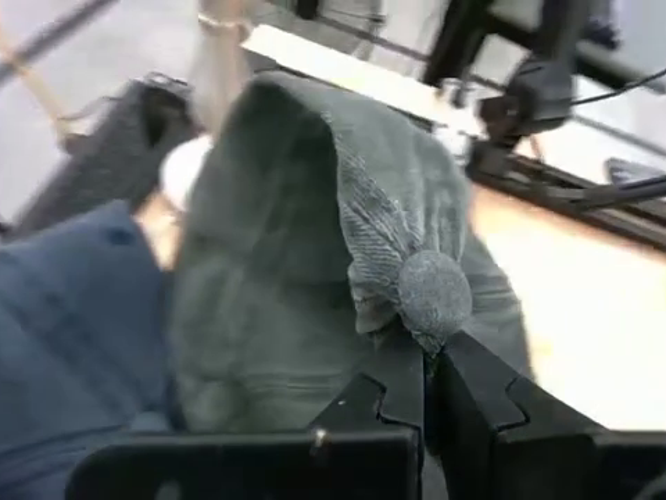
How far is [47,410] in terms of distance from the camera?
157mm

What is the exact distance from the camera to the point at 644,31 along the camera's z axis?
0.81 m

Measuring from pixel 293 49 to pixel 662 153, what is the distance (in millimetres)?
2241

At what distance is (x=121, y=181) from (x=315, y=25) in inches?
61.80

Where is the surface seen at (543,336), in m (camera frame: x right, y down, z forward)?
(0.238, 0.098, 0.484)

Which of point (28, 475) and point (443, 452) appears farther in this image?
point (28, 475)

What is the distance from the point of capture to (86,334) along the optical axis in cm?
16.9

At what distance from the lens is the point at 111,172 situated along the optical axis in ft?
1.65

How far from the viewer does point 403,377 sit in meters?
0.07

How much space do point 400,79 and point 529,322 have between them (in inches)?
16.70

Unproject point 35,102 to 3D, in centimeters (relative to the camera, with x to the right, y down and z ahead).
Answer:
(-99.2, -49.6, 161.2)

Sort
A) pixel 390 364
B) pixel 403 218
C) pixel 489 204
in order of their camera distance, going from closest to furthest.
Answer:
1. pixel 390 364
2. pixel 403 218
3. pixel 489 204

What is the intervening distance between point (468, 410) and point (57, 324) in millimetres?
151

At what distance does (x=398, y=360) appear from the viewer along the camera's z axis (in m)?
0.08

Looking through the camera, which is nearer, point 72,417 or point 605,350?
point 72,417

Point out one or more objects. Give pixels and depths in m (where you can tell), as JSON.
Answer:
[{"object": "round button", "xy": [433, 290], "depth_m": 0.092}, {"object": "blue hat", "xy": [28, 320], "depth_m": 0.160}, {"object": "dark grey hat", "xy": [279, 250]}]

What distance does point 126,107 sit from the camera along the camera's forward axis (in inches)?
21.94

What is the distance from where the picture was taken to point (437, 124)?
2.085 feet
